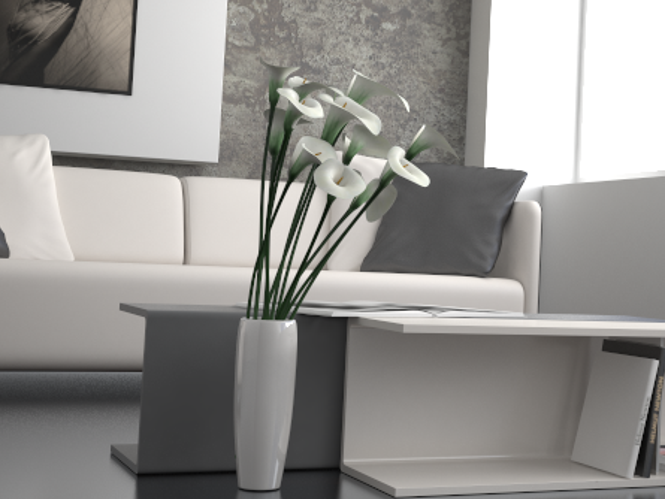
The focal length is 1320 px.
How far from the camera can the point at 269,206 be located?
94.6 inches

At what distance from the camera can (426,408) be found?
2756 mm

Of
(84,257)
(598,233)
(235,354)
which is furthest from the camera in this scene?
(598,233)

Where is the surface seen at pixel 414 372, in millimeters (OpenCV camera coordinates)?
(172, 255, 2747)

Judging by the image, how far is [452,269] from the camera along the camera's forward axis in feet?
15.2

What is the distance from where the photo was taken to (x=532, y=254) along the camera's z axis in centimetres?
458

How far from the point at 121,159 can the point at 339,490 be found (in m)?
4.49

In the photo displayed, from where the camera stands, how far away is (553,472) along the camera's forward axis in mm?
2654

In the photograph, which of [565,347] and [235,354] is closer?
[235,354]

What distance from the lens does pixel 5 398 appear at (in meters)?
3.83

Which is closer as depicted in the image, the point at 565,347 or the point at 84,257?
the point at 565,347

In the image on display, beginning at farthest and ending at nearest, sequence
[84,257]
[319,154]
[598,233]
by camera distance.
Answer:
[598,233], [84,257], [319,154]

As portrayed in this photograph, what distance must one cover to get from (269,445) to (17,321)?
175 centimetres

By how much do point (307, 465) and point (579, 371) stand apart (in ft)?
2.08

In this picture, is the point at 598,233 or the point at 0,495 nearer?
the point at 0,495

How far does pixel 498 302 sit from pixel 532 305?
137mm

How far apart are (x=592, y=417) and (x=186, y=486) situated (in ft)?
2.83

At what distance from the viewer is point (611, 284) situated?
6.40 metres

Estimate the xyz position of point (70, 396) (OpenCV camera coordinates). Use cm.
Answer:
(-74, 42, 391)

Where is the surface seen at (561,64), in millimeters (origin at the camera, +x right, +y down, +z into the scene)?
(1274, -1030, 7223)

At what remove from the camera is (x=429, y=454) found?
109 inches

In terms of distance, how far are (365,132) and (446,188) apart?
2.30 metres

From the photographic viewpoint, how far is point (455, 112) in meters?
7.34
